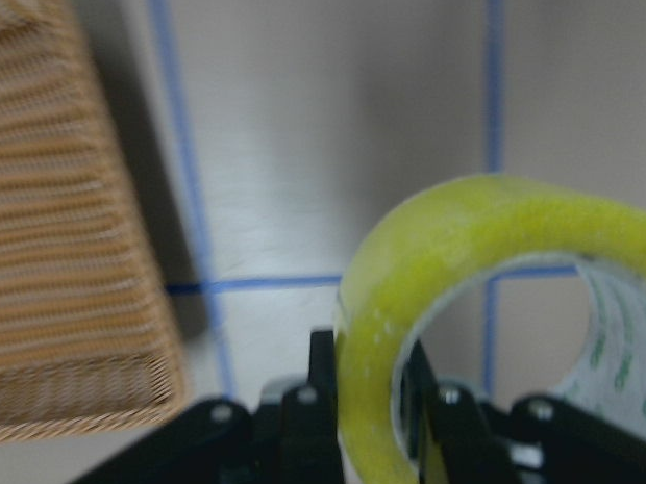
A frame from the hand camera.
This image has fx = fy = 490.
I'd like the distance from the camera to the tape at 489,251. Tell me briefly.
From the lens, the tape at 489,251 is about 4.4 in away.
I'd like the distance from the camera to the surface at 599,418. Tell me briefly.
From the lens, the surface at 599,418 is about 3.9 in away.
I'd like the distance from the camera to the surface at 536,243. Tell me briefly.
From the lens, the surface at 536,243 is about 4.4 in away.
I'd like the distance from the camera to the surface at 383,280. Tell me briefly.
From the lens, the surface at 383,280 is about 4.6 in away.
